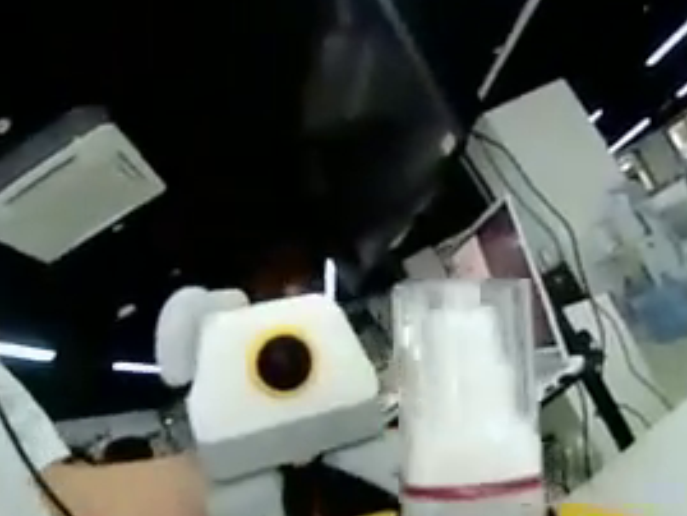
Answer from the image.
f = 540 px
| the spot at (72, 182) observed depth | 2.60 metres. |
| range to the spot at (573, 129) | 4.53 metres. |
| additional distance the spot at (512, 162) beyond the spot at (471, 491) | 4.45 metres. |
